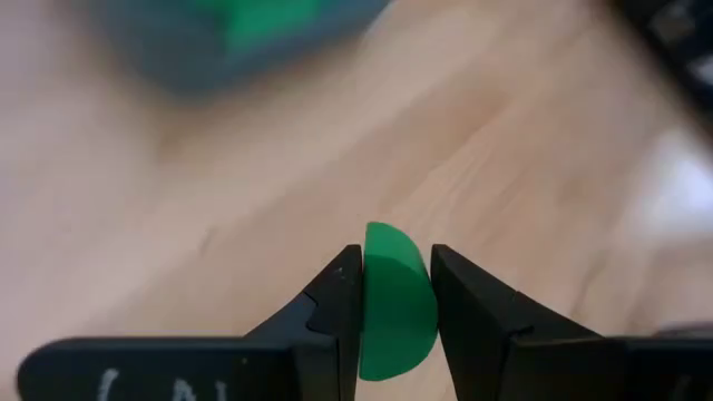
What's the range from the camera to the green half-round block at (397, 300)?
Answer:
0.090 metres
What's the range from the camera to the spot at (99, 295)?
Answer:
0.143 metres
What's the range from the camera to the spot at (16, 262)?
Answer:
0.136 metres
